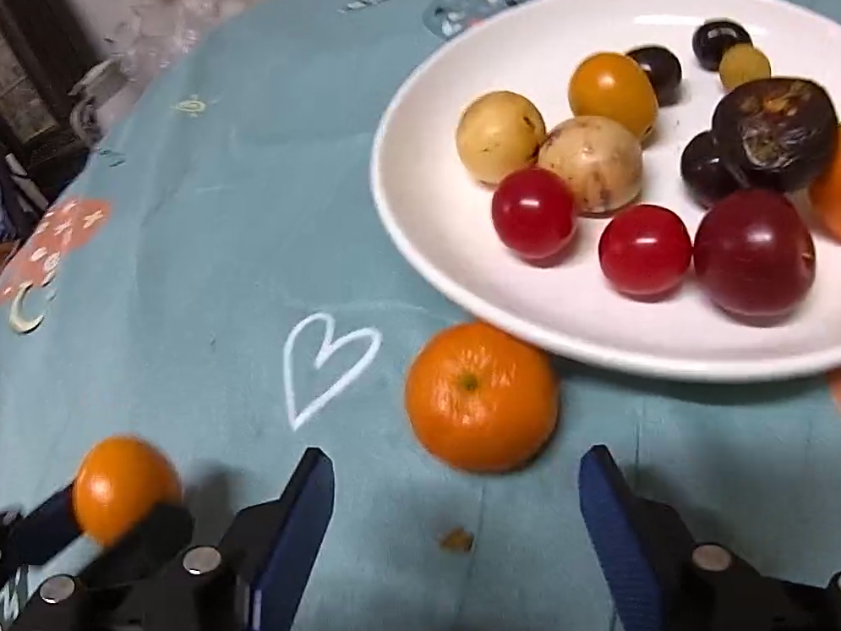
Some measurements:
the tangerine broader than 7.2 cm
No
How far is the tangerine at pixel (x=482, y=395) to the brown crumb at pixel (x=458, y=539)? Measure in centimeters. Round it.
5 cm
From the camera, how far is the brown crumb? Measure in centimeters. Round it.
15 cm
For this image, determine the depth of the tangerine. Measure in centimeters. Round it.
14 cm
